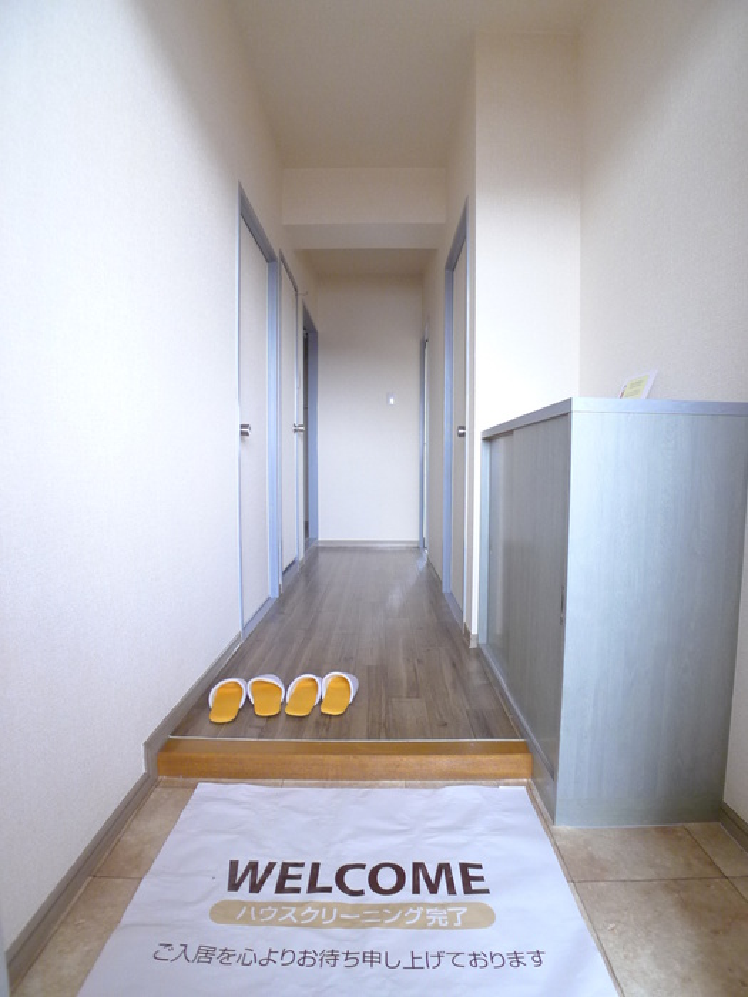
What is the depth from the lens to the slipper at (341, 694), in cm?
205.4
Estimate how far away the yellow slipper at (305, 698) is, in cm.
205.0
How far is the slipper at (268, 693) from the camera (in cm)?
205.0
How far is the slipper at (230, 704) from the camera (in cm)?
200.8
